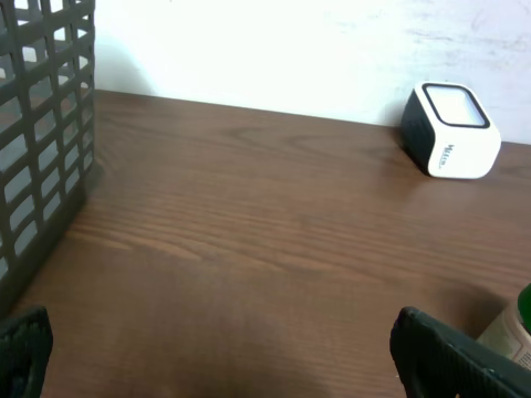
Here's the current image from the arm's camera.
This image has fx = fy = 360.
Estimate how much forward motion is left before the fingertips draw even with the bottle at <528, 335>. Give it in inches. That'd be 3.0 in.
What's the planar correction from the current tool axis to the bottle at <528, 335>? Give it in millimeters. It's 176 mm to the right and 86 mm down.
